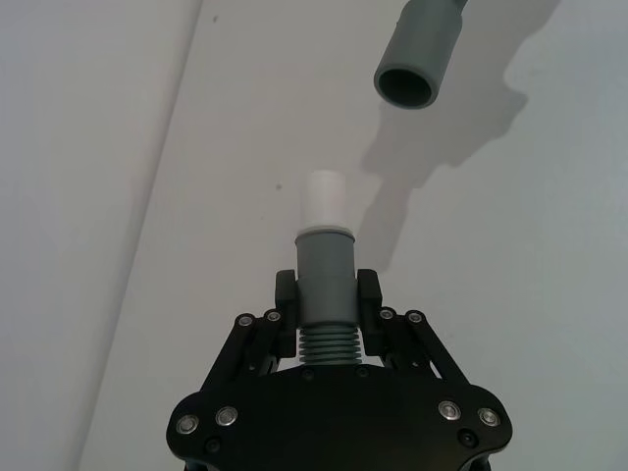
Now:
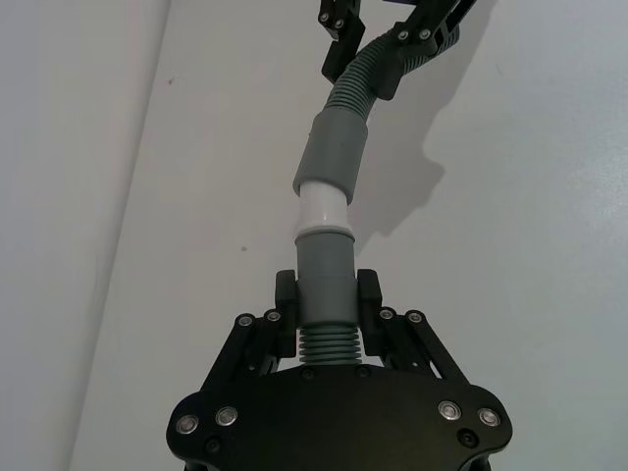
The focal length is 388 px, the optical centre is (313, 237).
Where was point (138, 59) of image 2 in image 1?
out of view
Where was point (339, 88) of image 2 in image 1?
out of view
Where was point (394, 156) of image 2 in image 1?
[471, 84]
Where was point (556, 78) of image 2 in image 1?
out of view
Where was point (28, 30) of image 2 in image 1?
out of view
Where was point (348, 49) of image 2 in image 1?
out of view
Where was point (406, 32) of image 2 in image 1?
out of view
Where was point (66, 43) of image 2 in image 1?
out of view
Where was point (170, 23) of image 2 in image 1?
out of view
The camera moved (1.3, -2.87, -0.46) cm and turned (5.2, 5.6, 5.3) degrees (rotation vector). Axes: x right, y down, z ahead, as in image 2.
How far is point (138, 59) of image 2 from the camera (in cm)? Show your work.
In image 1: out of view, so can't triangulate
Depth: about 50.1 cm
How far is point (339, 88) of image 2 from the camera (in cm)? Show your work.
In image 1: out of view, so can't triangulate
Depth: about 17.4 cm
